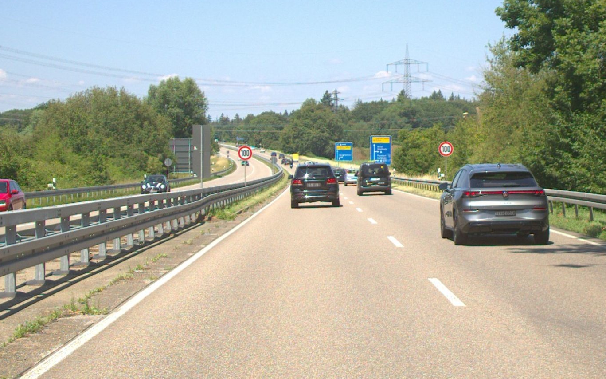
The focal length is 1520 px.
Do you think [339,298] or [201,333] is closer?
[201,333]

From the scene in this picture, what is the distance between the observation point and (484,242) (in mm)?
27761

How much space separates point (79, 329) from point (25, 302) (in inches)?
126

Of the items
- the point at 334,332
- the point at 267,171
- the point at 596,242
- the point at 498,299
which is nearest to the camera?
the point at 334,332

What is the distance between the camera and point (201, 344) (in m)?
13.1

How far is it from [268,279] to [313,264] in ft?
10.2

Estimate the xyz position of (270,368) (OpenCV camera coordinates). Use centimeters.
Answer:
(-25, 135, 1157)

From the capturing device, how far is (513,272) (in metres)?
21.4

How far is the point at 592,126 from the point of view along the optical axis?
165 ft

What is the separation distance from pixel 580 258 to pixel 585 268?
227cm

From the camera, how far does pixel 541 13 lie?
54.6 m

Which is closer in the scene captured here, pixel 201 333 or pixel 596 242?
pixel 201 333

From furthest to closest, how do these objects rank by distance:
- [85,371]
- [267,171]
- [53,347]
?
[267,171], [53,347], [85,371]

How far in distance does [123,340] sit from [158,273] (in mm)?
8479

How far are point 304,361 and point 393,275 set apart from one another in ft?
30.2

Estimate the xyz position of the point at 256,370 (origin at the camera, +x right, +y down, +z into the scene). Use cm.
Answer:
(-35, 135, 1140)

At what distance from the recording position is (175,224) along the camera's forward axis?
3642 centimetres

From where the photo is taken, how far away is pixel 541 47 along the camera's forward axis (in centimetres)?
5494

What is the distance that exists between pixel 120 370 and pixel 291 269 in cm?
1106

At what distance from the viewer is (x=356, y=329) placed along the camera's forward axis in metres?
14.3

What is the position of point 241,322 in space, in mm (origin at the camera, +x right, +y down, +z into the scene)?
(-603, 1300, 14917)

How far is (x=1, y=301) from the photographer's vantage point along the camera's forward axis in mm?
17588

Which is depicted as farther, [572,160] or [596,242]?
[572,160]
